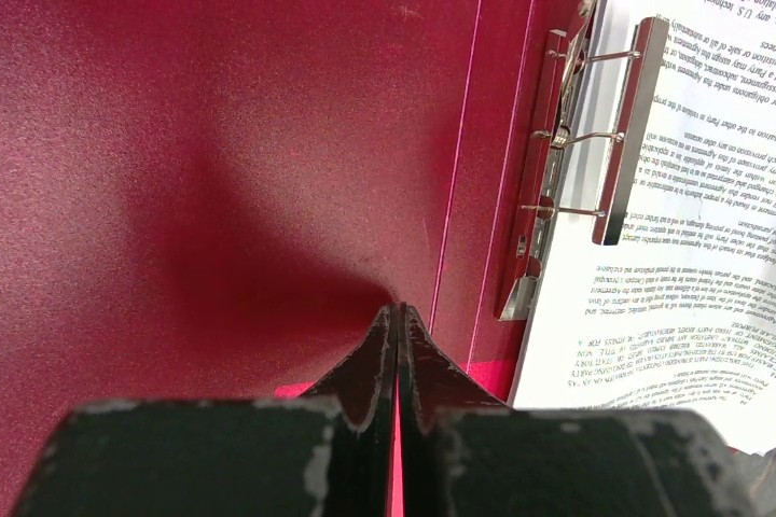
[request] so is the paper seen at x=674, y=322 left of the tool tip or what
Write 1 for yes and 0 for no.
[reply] 0
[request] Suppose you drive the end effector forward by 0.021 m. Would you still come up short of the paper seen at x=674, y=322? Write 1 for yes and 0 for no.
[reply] 1
